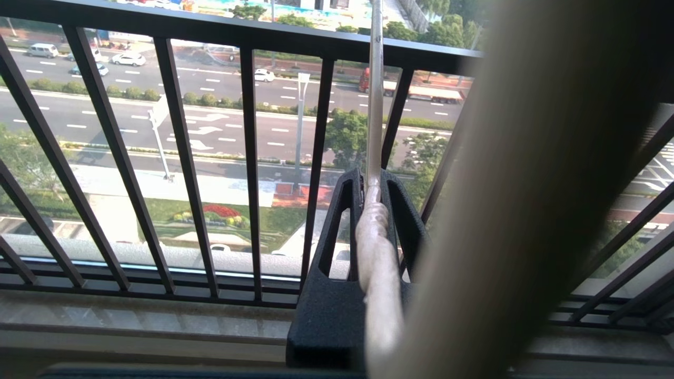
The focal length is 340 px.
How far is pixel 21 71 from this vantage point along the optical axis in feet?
1.627

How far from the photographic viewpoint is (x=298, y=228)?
2.332 ft

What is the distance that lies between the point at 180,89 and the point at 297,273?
49.9 cm

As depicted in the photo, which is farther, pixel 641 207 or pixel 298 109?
pixel 641 207

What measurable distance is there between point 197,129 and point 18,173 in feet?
1.251

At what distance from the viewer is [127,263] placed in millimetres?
817

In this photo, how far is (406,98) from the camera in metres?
0.505

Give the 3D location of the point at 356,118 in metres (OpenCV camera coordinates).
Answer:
(0.023, -0.118, 0.531)

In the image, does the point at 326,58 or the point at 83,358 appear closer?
the point at 326,58

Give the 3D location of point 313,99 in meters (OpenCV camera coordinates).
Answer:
(-0.042, -0.140, 0.507)

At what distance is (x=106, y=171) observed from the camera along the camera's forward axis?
24.46 inches

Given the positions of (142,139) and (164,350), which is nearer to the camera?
(142,139)

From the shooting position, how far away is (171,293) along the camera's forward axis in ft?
2.627

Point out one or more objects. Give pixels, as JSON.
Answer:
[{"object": "cream wire hanger", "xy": [375, 247]}]

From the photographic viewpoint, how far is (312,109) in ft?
1.700

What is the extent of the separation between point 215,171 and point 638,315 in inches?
48.03

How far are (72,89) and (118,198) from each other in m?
0.227

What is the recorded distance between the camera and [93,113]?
0.541 meters
